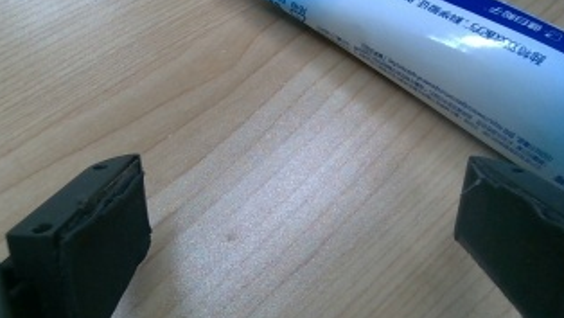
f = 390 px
Prompt: What depth does the camera see point [431, 250] at?
Response: 4.4 in.

Prompt: What's the distance from my viewpoint to point [61, 229]?
Response: 2.5 in.

Prompt: How far into the scene is point [412, 300], counting from the camera?
Response: 4.2 in.

